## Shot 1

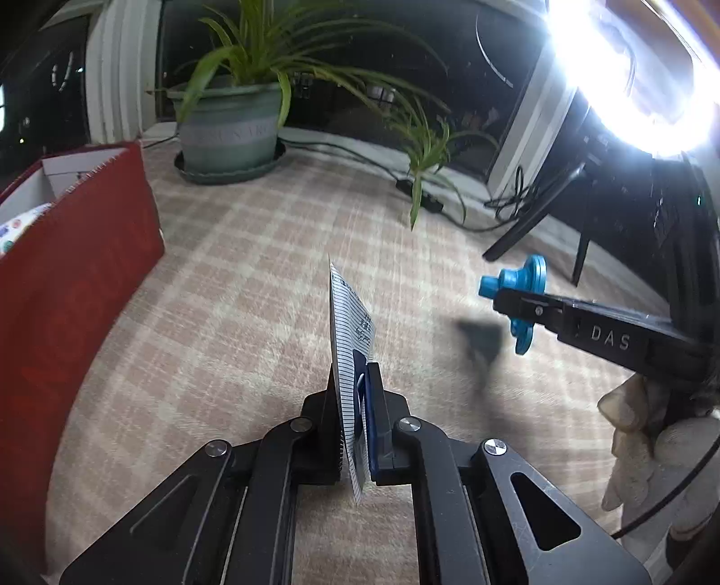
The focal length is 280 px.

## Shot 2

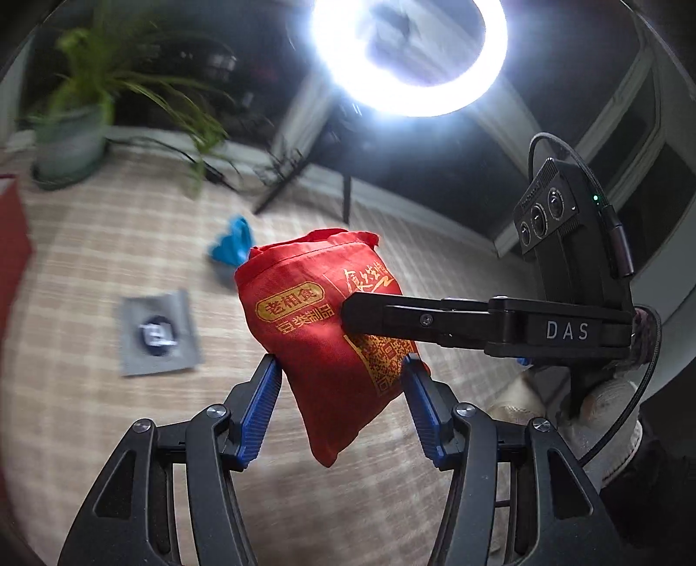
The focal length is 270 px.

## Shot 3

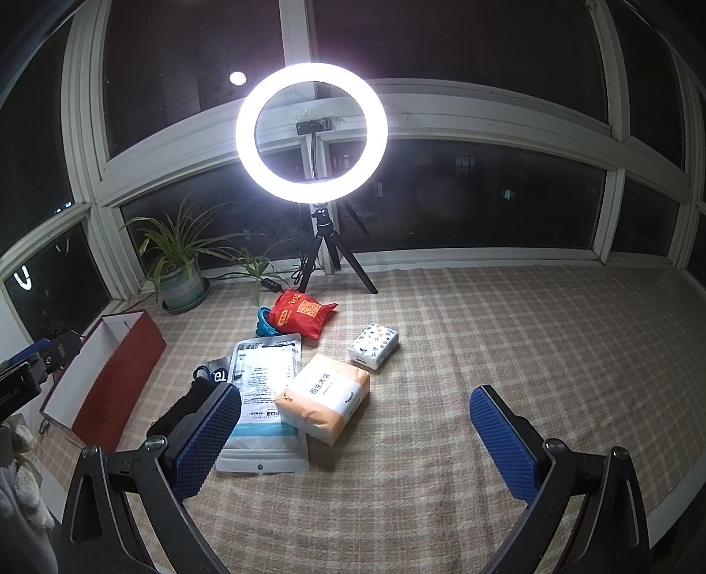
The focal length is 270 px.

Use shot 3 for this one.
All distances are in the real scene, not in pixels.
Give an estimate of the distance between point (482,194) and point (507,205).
8.3 centimeters.
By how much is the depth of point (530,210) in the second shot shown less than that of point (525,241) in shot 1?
20.1 centimeters.
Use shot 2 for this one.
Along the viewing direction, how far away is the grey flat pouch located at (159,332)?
19.0 centimeters.
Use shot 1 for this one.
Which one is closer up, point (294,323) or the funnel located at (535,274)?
The funnel located at (535,274).
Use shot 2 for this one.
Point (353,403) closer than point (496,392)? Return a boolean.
True
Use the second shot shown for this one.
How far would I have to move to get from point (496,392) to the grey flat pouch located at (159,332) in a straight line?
48.8 centimeters.
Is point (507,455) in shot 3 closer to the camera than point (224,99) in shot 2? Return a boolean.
True
